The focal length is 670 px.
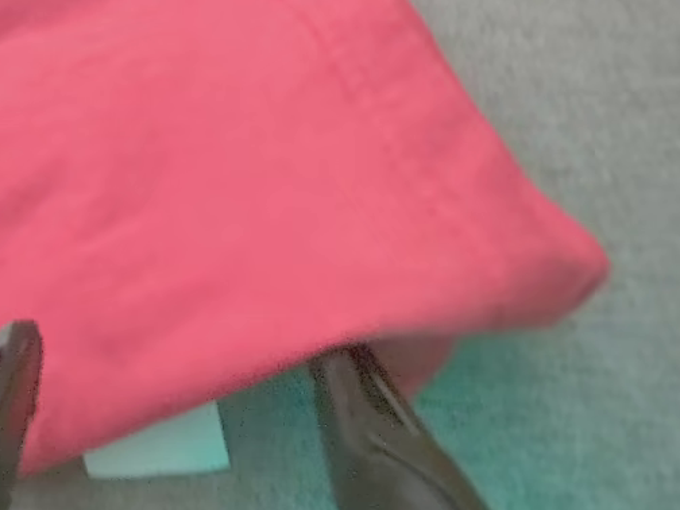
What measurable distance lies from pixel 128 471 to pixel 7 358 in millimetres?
33

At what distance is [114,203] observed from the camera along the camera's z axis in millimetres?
123

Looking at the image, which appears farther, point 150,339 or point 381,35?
point 381,35

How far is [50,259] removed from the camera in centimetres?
11.8

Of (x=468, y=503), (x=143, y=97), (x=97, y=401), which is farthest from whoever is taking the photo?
(x=143, y=97)

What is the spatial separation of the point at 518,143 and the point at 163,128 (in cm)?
7.4

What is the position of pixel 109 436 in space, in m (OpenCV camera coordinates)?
(-0.037, 0.030, 0.102)

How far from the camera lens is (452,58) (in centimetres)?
17.1

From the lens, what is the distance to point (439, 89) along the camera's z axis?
0.133m

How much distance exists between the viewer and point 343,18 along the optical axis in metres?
0.149

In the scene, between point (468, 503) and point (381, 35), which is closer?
point (468, 503)

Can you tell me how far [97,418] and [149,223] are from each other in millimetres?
38

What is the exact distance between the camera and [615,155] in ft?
0.494

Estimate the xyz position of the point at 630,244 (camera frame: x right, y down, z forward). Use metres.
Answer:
(0.051, -0.002, 0.137)

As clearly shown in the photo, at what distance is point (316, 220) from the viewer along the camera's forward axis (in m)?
0.118

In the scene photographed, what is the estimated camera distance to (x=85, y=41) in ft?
0.491

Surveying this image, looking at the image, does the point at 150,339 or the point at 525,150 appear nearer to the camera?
the point at 150,339

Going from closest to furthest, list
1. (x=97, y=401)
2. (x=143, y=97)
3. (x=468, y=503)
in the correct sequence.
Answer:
(x=468, y=503), (x=97, y=401), (x=143, y=97)

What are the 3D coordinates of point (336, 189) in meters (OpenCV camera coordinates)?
(-0.001, -0.012, 0.122)

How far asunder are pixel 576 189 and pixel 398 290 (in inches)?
2.25

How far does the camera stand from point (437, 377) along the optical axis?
4.71 inches

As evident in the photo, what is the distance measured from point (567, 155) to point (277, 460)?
0.284ft
